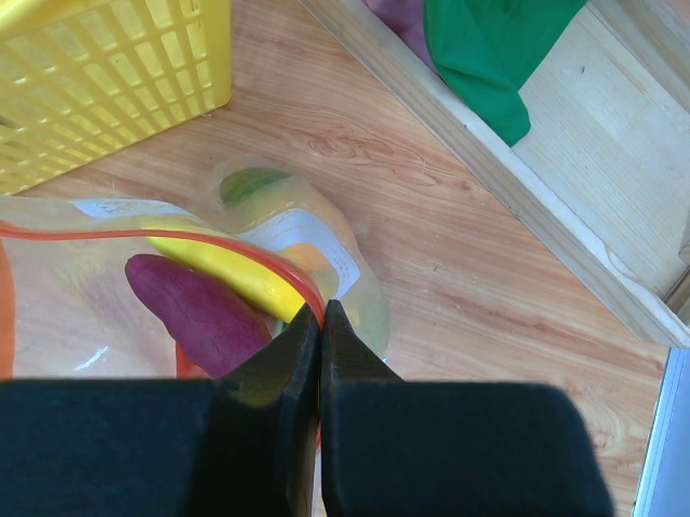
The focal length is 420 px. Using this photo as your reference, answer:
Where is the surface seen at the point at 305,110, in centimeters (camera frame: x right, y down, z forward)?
(-3.4, -13.9, 40.0)

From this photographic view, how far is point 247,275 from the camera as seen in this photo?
271mm

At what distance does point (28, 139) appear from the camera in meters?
0.272

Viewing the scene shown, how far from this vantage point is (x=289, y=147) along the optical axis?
1.299ft

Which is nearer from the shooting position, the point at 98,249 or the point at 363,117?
the point at 98,249

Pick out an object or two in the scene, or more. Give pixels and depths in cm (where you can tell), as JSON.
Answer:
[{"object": "wooden ledge", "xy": [605, 141], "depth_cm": 43.4}, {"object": "red-orange zipper strip", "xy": [162, 231]}]

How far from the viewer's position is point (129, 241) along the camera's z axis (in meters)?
0.375

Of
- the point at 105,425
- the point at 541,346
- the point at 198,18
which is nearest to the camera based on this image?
the point at 105,425

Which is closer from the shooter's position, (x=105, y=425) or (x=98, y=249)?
(x=105, y=425)

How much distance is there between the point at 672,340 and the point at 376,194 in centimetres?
30.9

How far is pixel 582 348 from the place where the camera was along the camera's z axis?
1.389 ft

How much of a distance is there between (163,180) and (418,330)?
0.903 ft

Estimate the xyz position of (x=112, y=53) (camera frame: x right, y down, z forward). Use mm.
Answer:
(-123, -109, 222)

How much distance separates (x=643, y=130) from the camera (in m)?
0.440

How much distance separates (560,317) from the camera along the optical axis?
42.2cm

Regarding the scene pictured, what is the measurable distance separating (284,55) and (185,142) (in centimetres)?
12.5

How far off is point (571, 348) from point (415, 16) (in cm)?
35.7

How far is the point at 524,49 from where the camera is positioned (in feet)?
1.377
